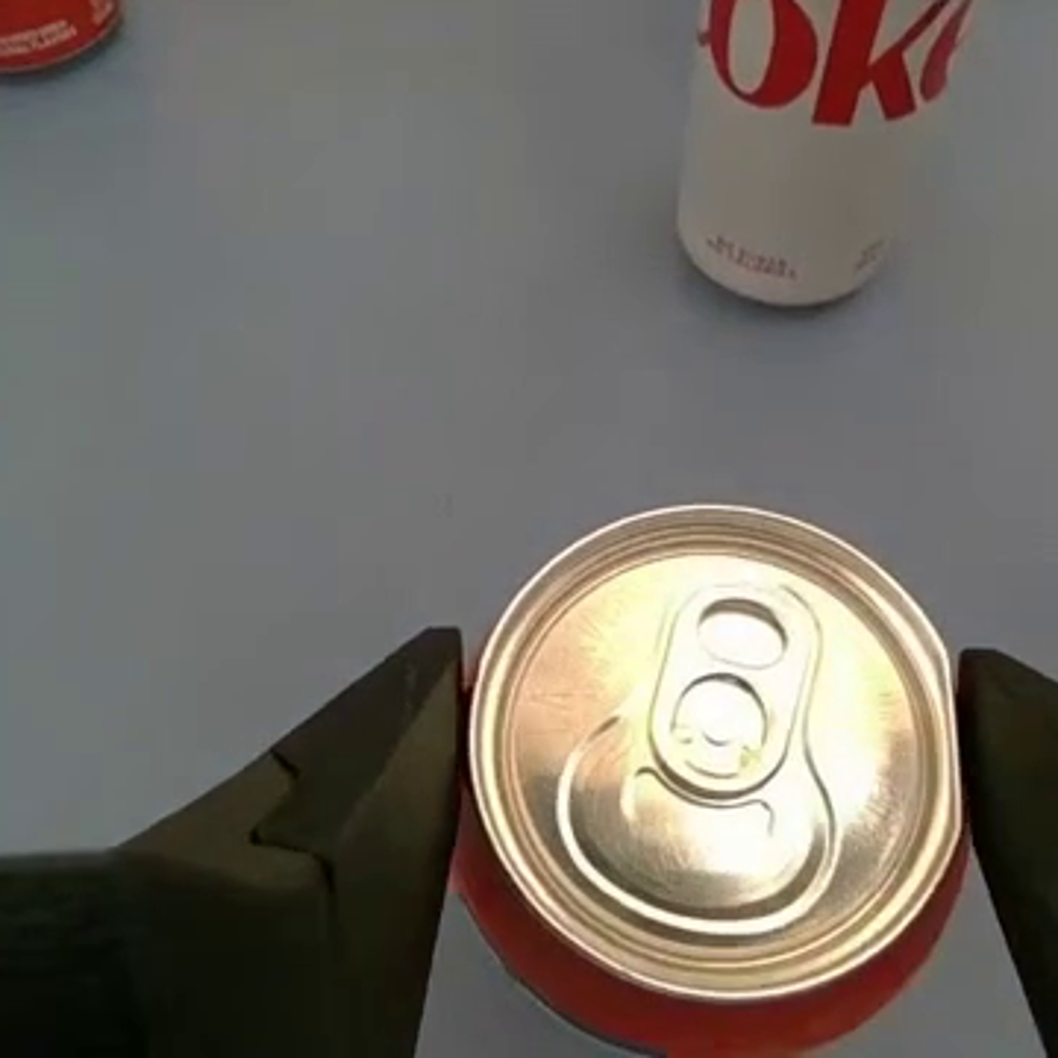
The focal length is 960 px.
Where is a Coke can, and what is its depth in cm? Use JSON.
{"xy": [818, 72], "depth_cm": 21.7}
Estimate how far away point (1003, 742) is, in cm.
9.2
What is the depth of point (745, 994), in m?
0.086
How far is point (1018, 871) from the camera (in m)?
0.090
